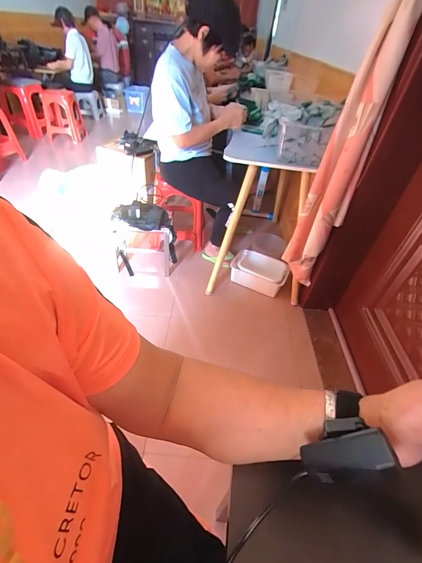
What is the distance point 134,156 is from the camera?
1597mm

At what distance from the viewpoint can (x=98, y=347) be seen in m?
0.233

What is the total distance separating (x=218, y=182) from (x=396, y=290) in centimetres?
93.0

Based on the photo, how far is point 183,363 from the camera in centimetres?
32.6

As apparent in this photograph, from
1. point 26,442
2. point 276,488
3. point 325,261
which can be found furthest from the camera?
point 325,261

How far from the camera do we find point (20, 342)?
179 millimetres

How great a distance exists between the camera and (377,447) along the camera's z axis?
211mm

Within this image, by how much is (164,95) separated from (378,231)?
1070mm

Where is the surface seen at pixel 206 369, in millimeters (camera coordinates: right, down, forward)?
(-5, 101, 319)

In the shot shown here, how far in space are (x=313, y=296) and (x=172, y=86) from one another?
1.175m

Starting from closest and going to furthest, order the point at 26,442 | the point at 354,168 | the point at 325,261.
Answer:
the point at 26,442
the point at 354,168
the point at 325,261

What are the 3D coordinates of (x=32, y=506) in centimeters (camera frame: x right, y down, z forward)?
(-11.9, 15.0, 18.6)

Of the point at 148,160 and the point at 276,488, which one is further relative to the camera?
the point at 148,160

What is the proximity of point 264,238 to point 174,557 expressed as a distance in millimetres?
1702

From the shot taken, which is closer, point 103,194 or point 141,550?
point 141,550

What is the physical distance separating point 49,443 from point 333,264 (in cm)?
132.0

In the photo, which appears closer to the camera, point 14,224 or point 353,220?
point 14,224

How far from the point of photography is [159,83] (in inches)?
45.50

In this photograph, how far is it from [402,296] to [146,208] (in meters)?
1.214

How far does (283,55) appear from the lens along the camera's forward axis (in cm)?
226.4

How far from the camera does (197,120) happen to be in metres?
1.228

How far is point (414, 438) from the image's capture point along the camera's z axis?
0.234 meters

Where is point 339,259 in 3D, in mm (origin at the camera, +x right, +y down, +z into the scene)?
(588, -101, 1277)
